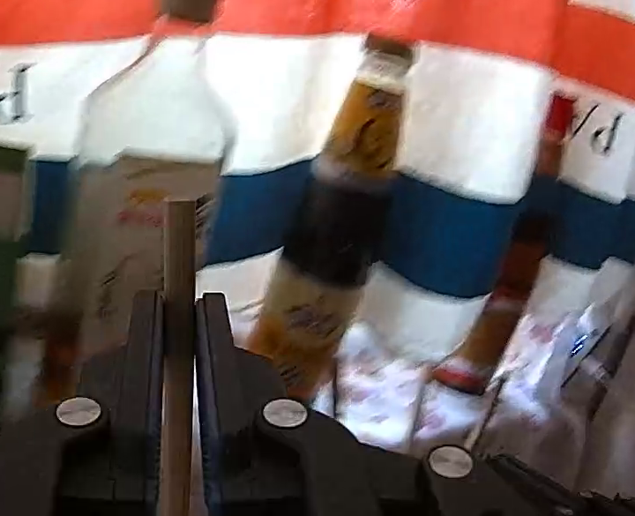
Tell me which of the spot at pixel (486, 153) and the spot at pixel (399, 430) sits nearer to the lens. Use a full sentence.
For the spot at pixel (486, 153) versus the spot at pixel (399, 430), closer to the camera is the spot at pixel (486, 153).
Is the distance from the camera to the spot at pixel (630, 191) greater than the distance to the spot at pixel (581, 48)? (yes/no)
yes
How far does the spot at pixel (345, 264) lie from the point of view of this shot? Use a full sentence.
The camera sees the spot at pixel (345, 264) at a depth of 0.320 meters.
Which object has the greater depth, the spot at pixel (84, 78) or the spot at pixel (426, 295)? Use a full sentence.
When the spot at pixel (84, 78) and the spot at pixel (426, 295) are compared by camera distance, the farther is the spot at pixel (426, 295).
For the log: distance between the spot at pixel (426, 295) and the spot at pixel (399, 430)? Reply in plain English.
Straight-line distance, the spot at pixel (426, 295) to the spot at pixel (399, 430): 0.114 meters.
